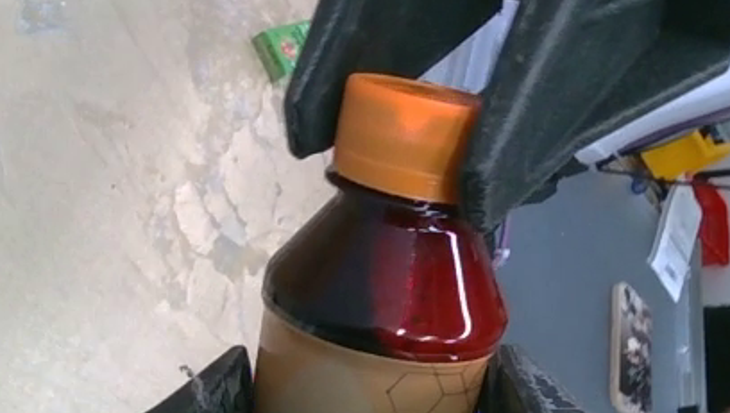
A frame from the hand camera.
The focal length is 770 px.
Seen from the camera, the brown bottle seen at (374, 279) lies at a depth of one hundred twenty millimetres.
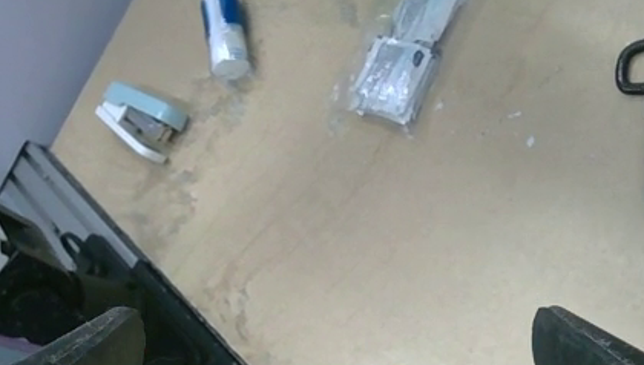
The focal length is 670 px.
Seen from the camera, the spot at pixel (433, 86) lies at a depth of four hundred fifty-five millimetres.
